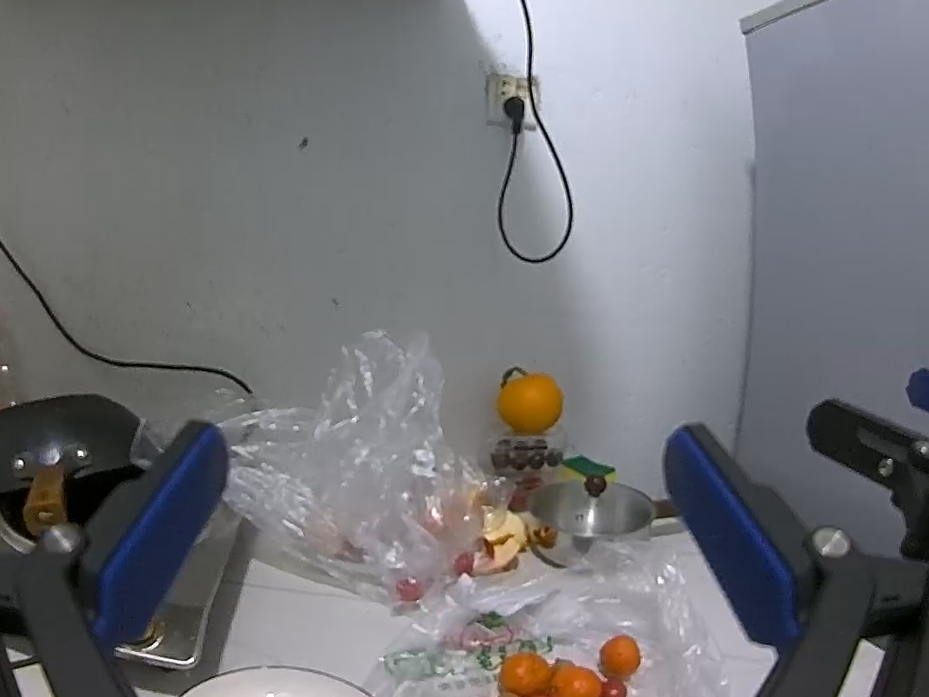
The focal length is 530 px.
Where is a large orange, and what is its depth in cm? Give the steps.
Position in the image: (529, 398)
Edge pixels: (498, 397), (561, 409)
Size in the image = √((561 − 498)² + (409 − 397)²) = 64 px
True size ≈ 9.5 cm
Distance from the camera = focal length × true size / size in the image = 530 × 9.5 / 64 = 78.7 cm
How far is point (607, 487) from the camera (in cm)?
64.9
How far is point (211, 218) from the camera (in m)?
0.739
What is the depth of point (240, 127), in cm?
74.5
